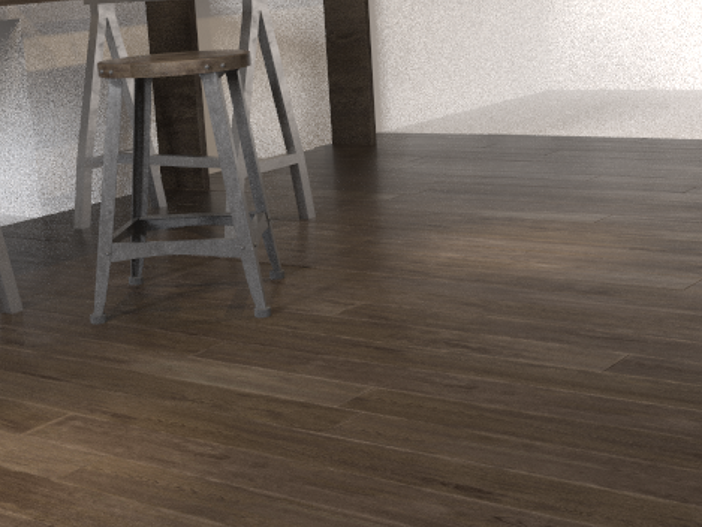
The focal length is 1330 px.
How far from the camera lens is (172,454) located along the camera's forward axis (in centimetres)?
192

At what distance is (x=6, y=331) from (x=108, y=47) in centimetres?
135

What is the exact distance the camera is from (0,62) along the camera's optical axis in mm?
3903

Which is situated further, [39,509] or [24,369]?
[24,369]

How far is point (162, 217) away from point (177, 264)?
269 mm

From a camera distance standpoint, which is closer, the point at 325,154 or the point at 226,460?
the point at 226,460

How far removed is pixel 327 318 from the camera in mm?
2616

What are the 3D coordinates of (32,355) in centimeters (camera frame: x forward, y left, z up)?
(247, 60, -17)

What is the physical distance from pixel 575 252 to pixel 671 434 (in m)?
1.18

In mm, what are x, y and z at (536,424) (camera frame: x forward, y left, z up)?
(1972, -271, -236)

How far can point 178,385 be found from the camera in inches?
88.5

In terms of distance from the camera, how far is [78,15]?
13.1ft

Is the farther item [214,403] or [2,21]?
[2,21]

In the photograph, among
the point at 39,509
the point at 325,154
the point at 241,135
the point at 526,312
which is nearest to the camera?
the point at 39,509

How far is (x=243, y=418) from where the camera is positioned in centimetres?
207

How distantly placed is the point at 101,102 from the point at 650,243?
1842 mm

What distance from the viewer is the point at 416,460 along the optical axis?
73.1 inches

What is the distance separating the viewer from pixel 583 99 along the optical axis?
6.09 metres

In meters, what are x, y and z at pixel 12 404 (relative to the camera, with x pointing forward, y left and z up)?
(2.19, 0.56, -0.24)

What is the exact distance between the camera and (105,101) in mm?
4120

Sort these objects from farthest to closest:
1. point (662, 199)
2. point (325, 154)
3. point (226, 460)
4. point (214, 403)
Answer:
point (325, 154) > point (662, 199) > point (214, 403) > point (226, 460)

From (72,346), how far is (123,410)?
43 centimetres

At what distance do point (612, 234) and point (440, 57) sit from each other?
2.67m
